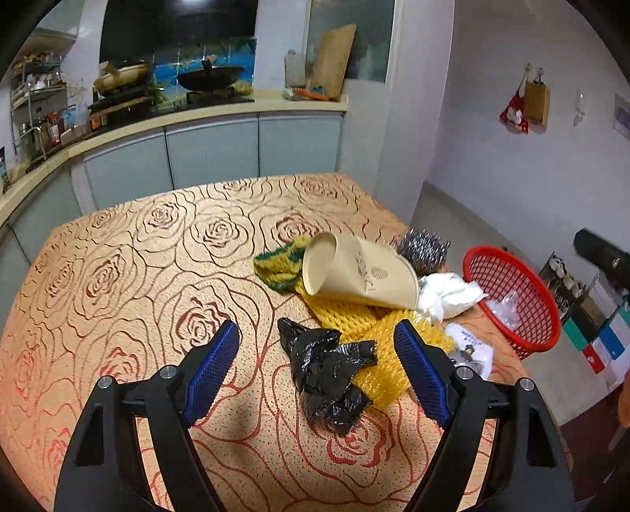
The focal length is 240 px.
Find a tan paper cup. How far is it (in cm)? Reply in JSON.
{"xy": [358, 273], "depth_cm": 17.9}
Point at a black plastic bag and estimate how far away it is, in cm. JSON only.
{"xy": [327, 373], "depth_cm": 13.1}
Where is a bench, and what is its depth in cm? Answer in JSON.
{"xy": [117, 275], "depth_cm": 21.8}
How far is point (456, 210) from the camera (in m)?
1.954
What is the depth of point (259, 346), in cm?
18.4
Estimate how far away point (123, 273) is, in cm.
22.2
